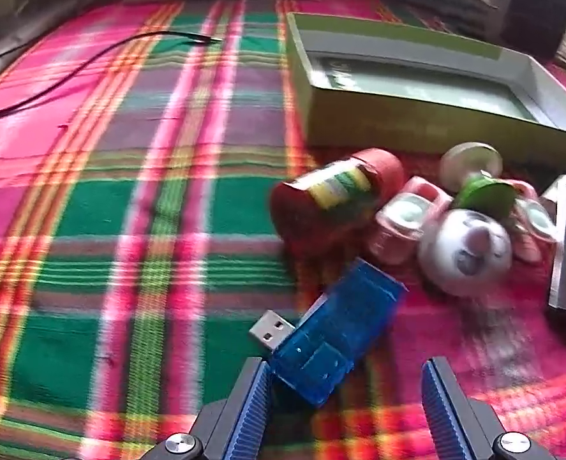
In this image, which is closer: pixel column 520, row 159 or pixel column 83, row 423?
Pixel column 83, row 423
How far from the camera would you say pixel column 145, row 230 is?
16.7 centimeters
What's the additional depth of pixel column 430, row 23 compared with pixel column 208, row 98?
21.5 centimeters
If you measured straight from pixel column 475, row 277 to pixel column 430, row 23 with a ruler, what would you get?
45.8 centimeters
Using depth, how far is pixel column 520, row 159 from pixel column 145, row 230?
23.2 centimeters
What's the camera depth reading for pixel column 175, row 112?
23.3 centimeters
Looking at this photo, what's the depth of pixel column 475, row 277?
14.2 centimeters
